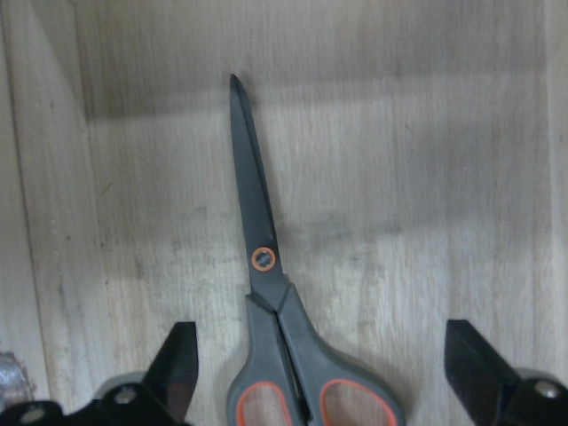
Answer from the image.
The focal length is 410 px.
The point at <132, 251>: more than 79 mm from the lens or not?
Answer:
yes
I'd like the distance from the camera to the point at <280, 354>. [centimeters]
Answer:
18.4 cm
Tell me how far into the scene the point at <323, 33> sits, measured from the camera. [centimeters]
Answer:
18.3 cm
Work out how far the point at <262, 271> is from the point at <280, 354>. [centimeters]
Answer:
3.8 cm
